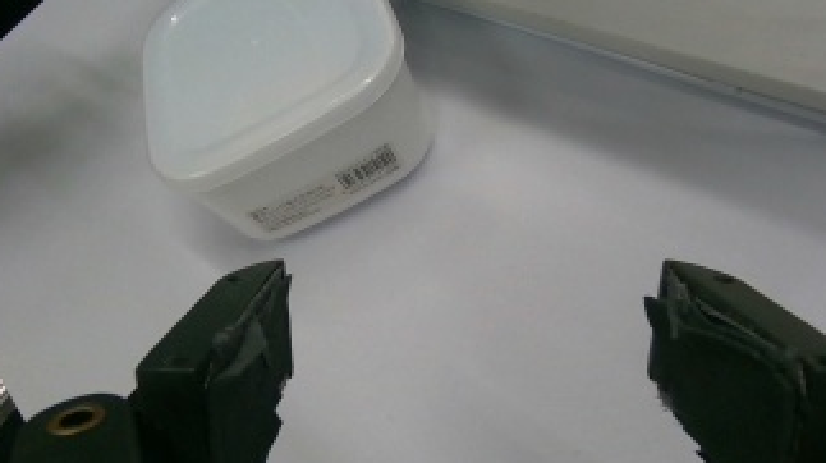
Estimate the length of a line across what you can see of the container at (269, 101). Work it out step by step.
Real size: about 11.0 cm
Opposite edges: (153, 155), (400, 31)
Size in the image = sqrt((400 - 153)^2 + (155 - 31)^2) = 276 px
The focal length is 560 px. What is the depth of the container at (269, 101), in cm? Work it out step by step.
Depth = focal length * real size / size in the image = 560 * 11.0 / 276 = 22.3 cm
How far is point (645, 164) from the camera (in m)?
0.222
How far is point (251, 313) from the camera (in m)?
0.084
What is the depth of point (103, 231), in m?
0.312
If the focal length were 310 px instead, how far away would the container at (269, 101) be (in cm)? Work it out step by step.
Depth = focal length * real size / size in the image = 310 * 11.0 / 276 = 12.4 cm
